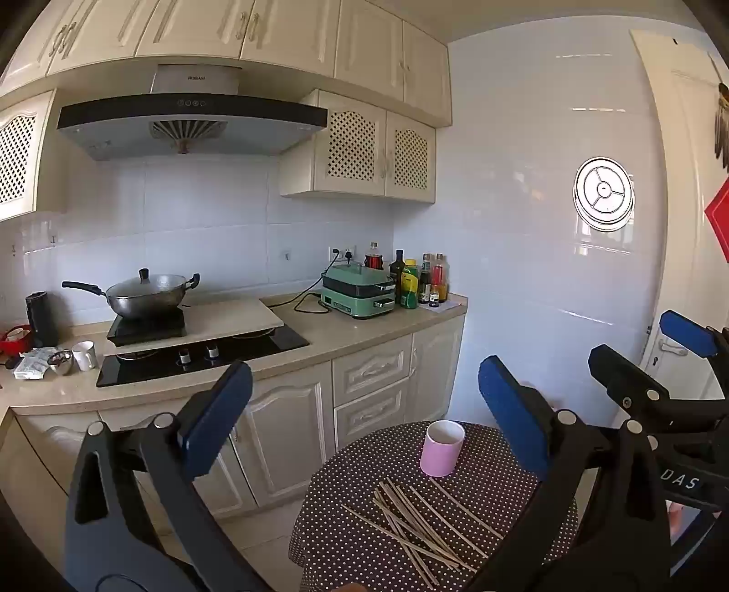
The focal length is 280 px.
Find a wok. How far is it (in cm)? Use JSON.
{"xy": [142, 297], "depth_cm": 65.5}
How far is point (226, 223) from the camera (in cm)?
112.4
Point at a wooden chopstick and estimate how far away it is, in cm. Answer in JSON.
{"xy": [433, 482], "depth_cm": 46.3}
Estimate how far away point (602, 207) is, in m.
0.795
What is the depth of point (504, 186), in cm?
114.7
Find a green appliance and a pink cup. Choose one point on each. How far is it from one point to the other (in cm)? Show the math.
Green appliance: at (363, 293), depth ≈ 115.2 cm
Pink cup: at (449, 446), depth ≈ 45.8 cm
Difference across the image ≈ 32.4 cm
Depth difference = 115.2 - 45.8 = 69.4 cm
Total distance = √(difference across the image² + depth difference²) = √(32.4² + 69.4²) = 76.6 cm
